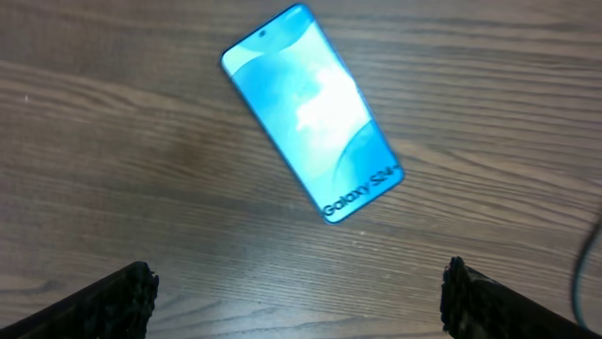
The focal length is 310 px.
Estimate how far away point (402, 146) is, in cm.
25.2
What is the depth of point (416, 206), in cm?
26.3
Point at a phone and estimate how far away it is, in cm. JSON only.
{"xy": [283, 65], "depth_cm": 22.3}
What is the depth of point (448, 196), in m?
0.26
